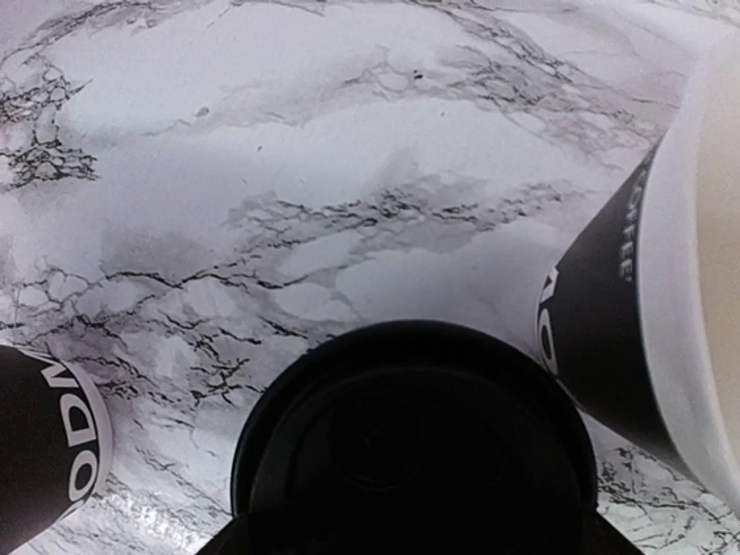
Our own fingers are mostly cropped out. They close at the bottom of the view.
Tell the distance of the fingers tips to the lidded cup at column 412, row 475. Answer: Roughly 20mm.
